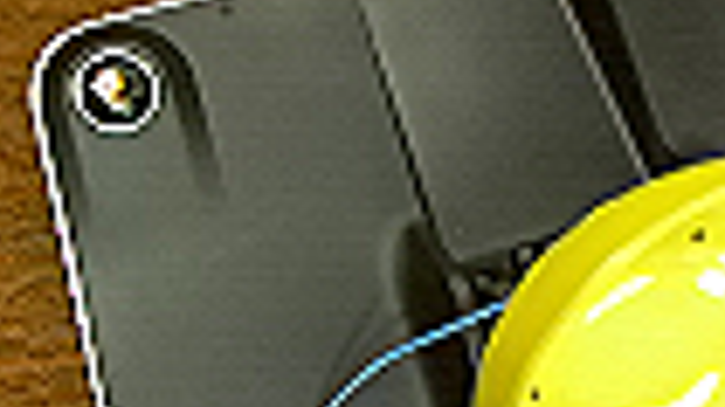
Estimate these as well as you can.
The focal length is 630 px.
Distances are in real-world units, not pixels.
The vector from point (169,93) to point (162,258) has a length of 0.110 m.
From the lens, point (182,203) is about 0.409 m away.
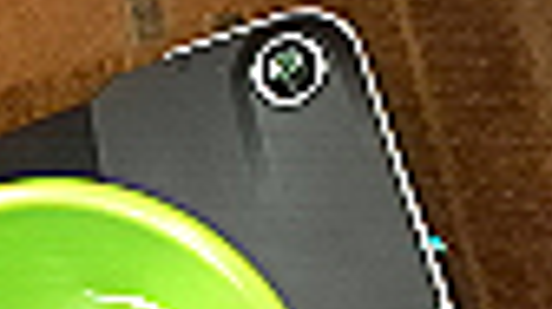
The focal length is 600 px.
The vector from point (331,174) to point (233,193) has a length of 0.074 m.
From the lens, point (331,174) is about 0.423 m away.
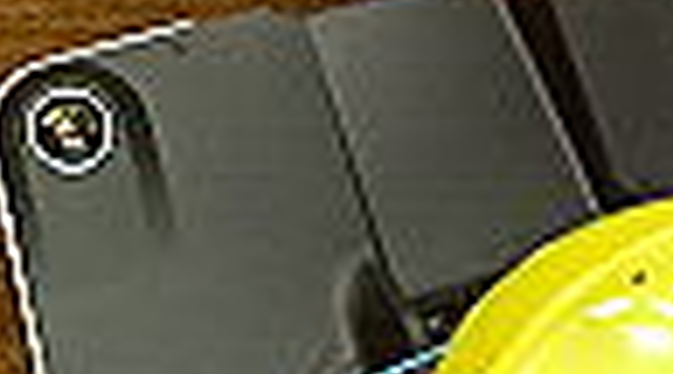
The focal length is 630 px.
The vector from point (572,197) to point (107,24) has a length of 0.527 m.
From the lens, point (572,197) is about 0.504 m away.
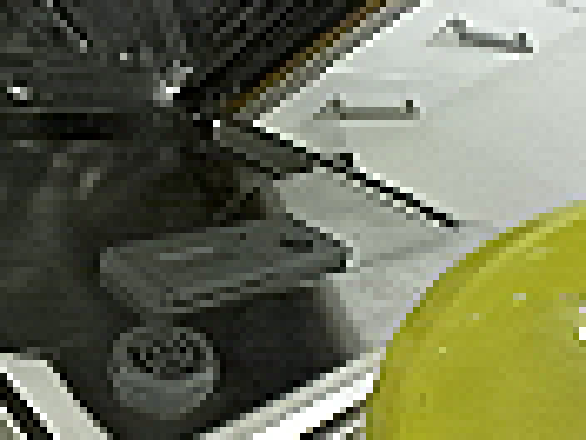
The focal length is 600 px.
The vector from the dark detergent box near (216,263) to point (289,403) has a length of 0.155 m.
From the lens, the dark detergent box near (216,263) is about 0.468 m away.
